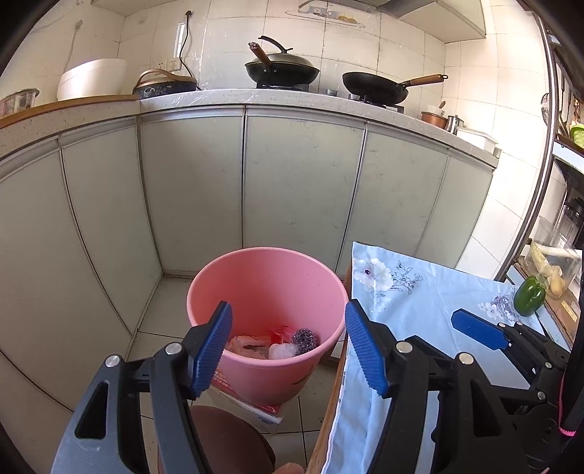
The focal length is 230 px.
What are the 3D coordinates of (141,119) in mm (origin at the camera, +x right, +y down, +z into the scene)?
(-502, -431, 541)

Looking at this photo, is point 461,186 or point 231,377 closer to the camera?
point 231,377

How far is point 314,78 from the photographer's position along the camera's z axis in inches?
30.32

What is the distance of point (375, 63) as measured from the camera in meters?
0.903

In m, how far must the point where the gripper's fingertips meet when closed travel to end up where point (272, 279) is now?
0.284

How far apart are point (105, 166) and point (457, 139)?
122.5cm

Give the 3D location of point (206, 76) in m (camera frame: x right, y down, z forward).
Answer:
(-0.462, -0.948, 0.910)

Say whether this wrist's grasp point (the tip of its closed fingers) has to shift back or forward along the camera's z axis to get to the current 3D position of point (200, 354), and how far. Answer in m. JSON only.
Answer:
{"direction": "back", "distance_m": 0.058}

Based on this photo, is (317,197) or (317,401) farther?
(317,197)

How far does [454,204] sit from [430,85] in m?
0.871

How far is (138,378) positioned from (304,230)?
0.804 meters

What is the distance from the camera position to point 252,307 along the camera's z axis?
431 millimetres

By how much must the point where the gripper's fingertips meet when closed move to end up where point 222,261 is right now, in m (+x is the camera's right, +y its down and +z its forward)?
(-0.111, -0.013, 0.225)

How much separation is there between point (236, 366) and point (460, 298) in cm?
40.2

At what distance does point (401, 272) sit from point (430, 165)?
61.4 centimetres

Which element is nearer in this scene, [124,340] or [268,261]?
[268,261]

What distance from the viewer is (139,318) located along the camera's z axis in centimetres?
67.8

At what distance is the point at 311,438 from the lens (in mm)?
468

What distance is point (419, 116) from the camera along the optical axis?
1.081m

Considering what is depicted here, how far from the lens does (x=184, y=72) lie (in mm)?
851

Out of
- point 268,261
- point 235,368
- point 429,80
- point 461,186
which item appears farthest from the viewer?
point 461,186

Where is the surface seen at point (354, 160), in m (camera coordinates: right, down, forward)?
(0.219, -0.298, 0.706)

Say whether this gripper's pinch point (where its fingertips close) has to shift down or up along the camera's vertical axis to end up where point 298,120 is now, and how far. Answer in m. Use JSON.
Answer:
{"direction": "up", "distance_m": 0.431}

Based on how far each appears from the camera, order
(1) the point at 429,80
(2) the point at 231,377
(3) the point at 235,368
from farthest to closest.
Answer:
(1) the point at 429,80 > (2) the point at 231,377 > (3) the point at 235,368

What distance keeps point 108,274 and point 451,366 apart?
73.0cm

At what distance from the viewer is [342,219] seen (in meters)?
0.833

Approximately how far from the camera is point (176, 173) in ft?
2.213
